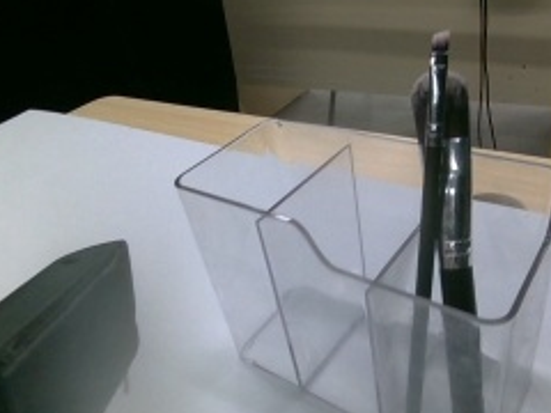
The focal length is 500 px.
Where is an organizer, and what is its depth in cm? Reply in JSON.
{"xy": [301, 198], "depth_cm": 18.4}
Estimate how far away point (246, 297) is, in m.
0.203
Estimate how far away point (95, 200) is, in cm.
39.0
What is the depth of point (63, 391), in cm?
6.8
